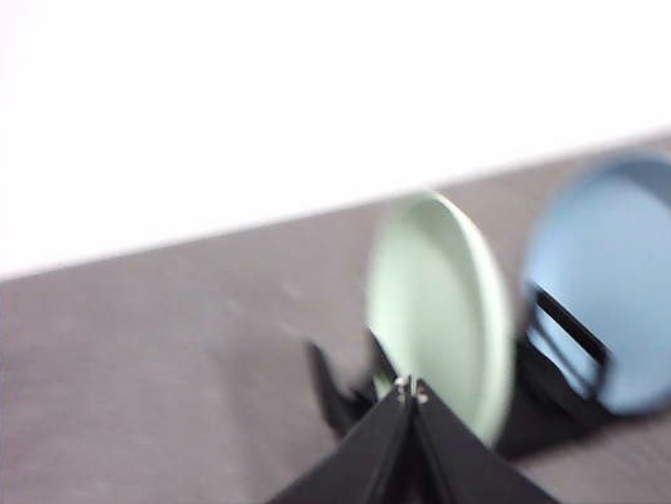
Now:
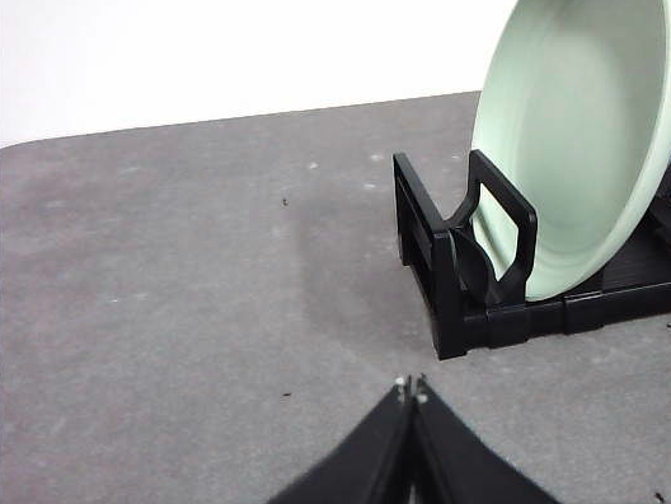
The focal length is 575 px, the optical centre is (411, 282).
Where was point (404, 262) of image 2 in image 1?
[323, 419]
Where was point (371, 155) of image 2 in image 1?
[289, 290]
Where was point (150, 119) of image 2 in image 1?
[76, 256]
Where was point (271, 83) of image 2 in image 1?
[190, 213]
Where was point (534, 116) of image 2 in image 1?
[416, 298]
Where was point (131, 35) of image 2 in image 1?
[52, 187]
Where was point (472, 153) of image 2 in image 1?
[364, 330]
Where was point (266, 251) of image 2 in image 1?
[202, 417]
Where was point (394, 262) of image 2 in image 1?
[314, 419]
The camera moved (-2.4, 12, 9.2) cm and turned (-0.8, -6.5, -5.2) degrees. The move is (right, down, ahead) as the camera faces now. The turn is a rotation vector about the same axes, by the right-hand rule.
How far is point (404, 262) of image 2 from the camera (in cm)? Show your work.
In image 1: (323, 419)
Lens distortion: small
Corrected for the turn = (323, 419) rotated by (0.8, 6.5, 5.2) degrees = (378, 404)
Disparity in y = 404 − 262 = 142 px
Pixels from centre = 404 − 282 = 122 px
Depth = (focal length × move down − pixels from centre × move ahead) ÷ disparity = (575 × 12 − 122 × 9.2) ÷ 142 = (6900 − 1122.4) ÷ 142 = 5777.6 ÷ 142 = 40.7 cm
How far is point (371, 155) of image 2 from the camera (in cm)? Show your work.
In image 1: (289, 290)
Lens distortion: small
Corrected for the turn = (289, 290) rotated by (0.8, 6.5, 5.2) degrees = (356, 274)
Disparity in y = 274 − 155 = 119 px
Pixels from centre = 274 − 282 = -8 px
Depth = (focal length × move down − pixels from centre × move ahead) ÷ disparity = (575 × 12 − (-8) × 9.2) ÷ 119 = (6900 − (-73.6)) ÷ 119 = 6973.6 ÷ 119 = 58.6 cm
